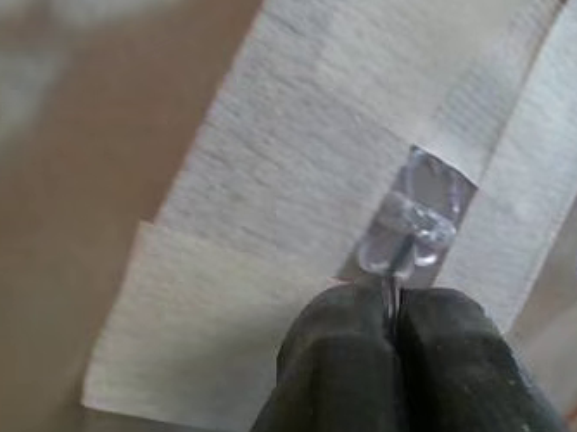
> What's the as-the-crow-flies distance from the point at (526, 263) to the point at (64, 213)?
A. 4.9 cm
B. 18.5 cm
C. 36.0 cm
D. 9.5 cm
D
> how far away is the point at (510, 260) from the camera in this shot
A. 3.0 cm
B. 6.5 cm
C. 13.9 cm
C
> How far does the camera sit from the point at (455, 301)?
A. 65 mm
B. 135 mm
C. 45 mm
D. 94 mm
D
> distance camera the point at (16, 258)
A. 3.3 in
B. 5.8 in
A
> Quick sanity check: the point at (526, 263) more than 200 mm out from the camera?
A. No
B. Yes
A
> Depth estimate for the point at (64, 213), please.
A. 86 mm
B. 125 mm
A
